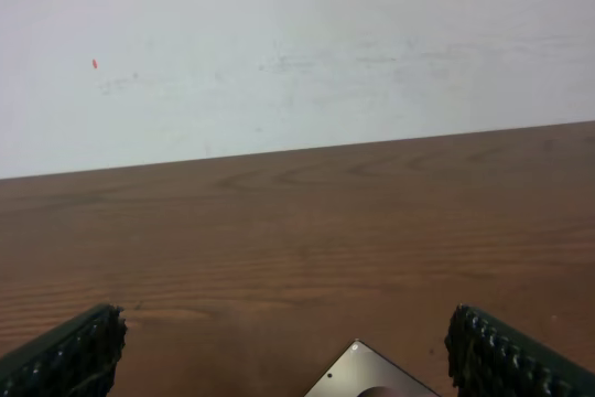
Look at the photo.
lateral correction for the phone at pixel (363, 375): right
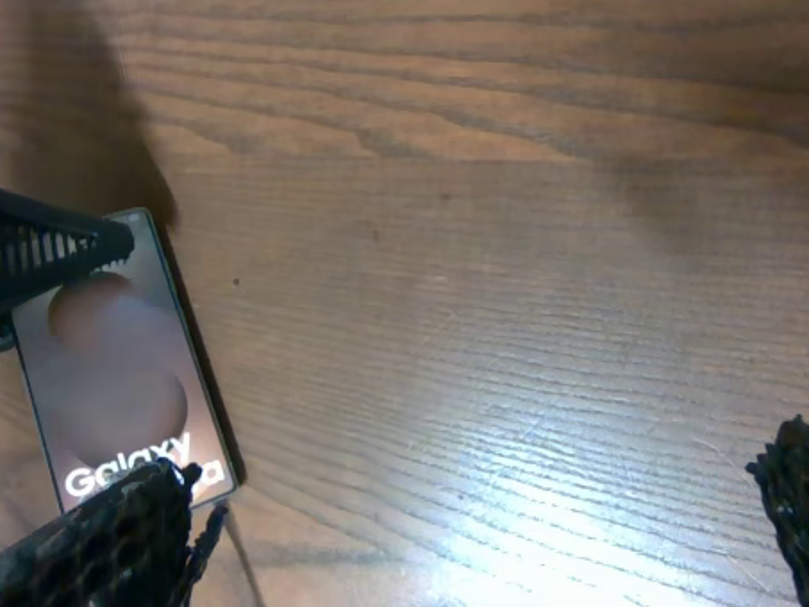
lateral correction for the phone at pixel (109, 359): left
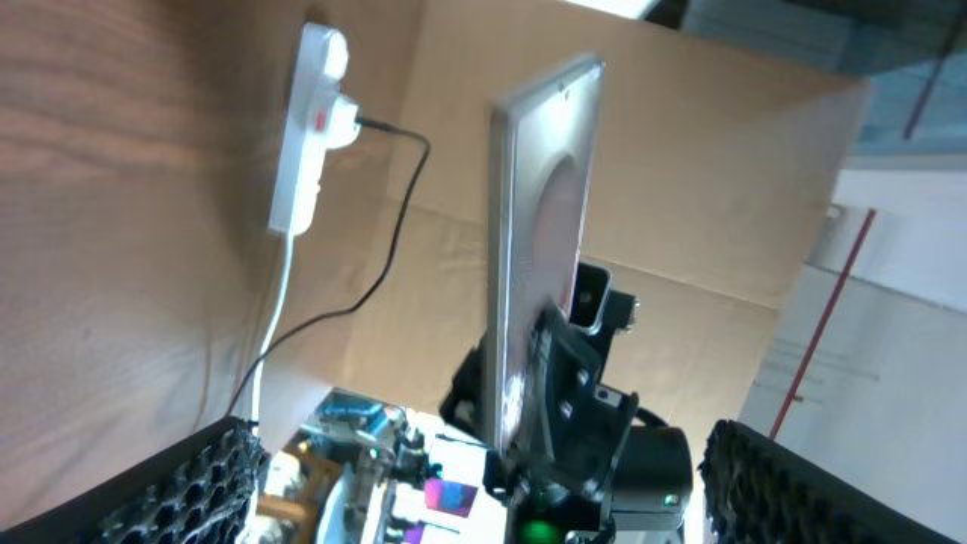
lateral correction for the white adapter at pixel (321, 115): left
